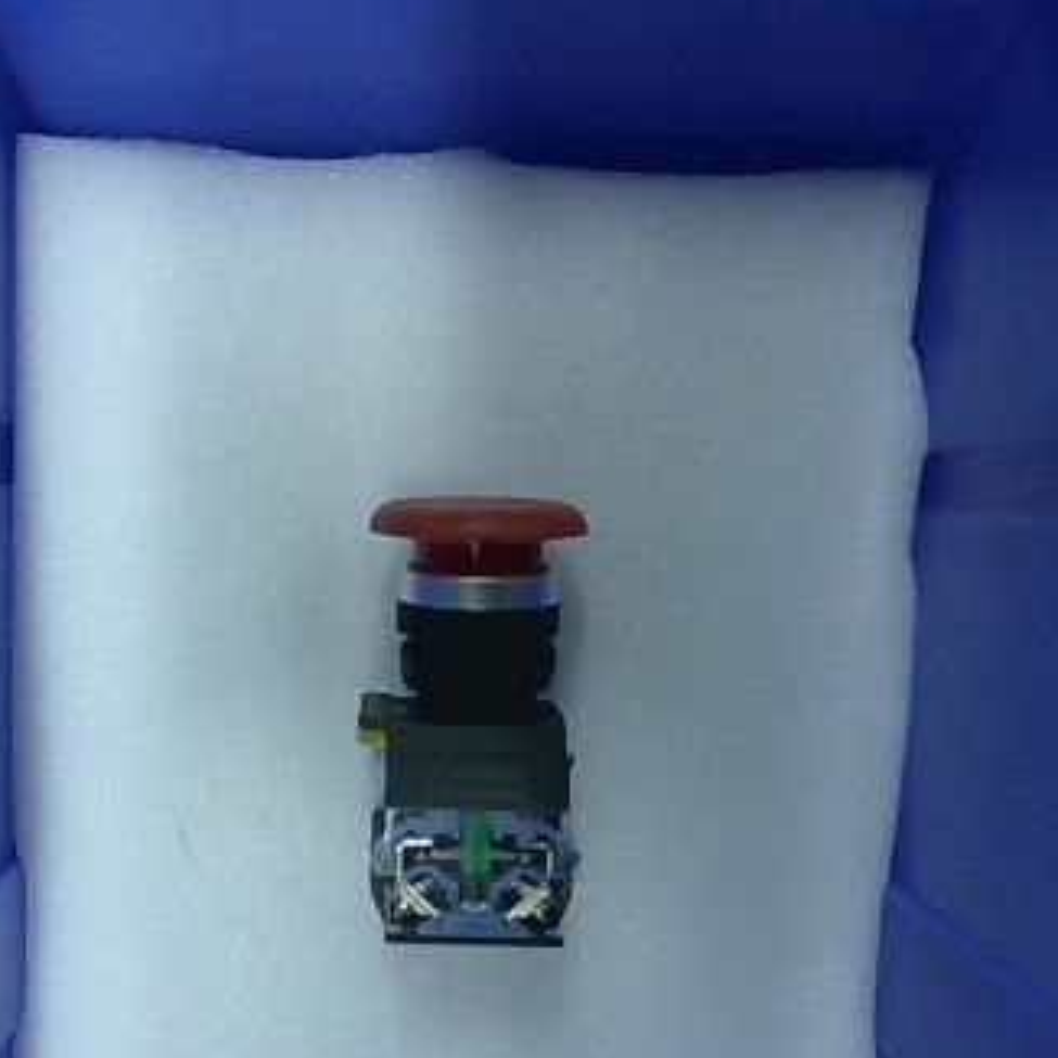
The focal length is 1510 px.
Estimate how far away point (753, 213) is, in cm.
27.9
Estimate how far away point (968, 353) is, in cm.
26.3
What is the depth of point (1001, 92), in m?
0.252
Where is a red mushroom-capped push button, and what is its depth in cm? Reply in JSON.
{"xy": [467, 535], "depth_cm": 25.3}
